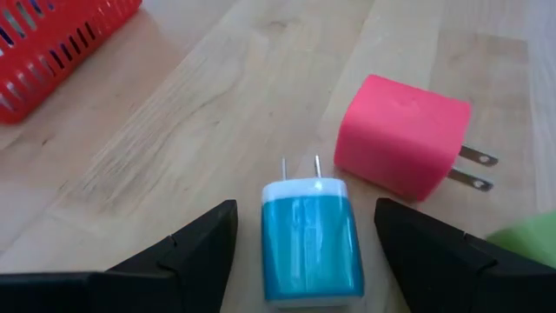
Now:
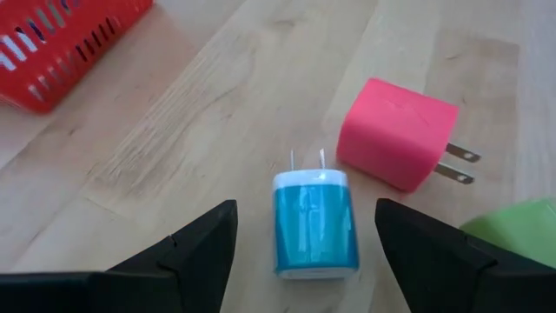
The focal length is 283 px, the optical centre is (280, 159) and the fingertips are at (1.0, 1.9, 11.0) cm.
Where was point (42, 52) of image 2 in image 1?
[10, 57]
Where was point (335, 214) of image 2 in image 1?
[334, 230]
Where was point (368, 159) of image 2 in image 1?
[371, 165]
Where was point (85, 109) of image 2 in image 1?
[61, 119]
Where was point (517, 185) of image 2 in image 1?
[538, 191]
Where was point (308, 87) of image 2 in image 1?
[302, 90]
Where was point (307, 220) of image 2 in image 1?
[301, 239]
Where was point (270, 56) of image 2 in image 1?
[261, 59]
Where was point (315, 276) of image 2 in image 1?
[314, 304]
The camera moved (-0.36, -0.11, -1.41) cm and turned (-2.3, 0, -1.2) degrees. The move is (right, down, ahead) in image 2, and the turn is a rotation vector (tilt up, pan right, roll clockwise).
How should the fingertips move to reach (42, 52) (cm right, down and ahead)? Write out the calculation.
Same point in image 1: (10, 57)
Lens distortion: small
With the camera's turn undone = (10, 57) rotated by (2.3, 0, 1.2) degrees = (8, 38)
Parallax in x = 8 - 42 = -34 px
Pixels from centre = 8 - 280 = -272 px
Depth = (focal length * move right - pixels from centre * move ahead) / parallax = (283 * (-0.36) - (-272) * (-1.41)) / (-34) = (-101.88 - 383.52) / (-34) = -485.4 / (-34) = 14.3 cm
Right of the camera ~ -12.2 cm
Down from the camera ~ -5.5 cm
Offset = (right, down, depth) - fingertips = (-12.2, -5.5, 14.3) - (1.0, 1.9, 11.0) = (-13.2, -7.4, 3.3) cm
Between the fingers? no
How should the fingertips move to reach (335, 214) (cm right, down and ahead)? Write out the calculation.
Same point in image 1: (334, 230)
Lens distortion: small
With the camera's turn undone = (334, 230) rotated by (2.3, 0, 1.2) degrees = (332, 219)
Parallax in y = 219 - 214 = 5 px, too small to triangulate
Depth ~ 9.6 cm
Right of the camera = (x - centre x) * depth / focal length = (335 - 280) * 9.6 / 283 = 1.9 cm
Down from the camera = (y - centre y) * depth / focal length = (214 - 159) * 9.6 / 283 = 1.9 cm
Offset = (right, down, depth) - fingertips = (1.9, 1.9, 9.6) - (1.0, 1.9, 11.0) = (0.9, 0.0, -1.4) cm
Between the fingers? yes
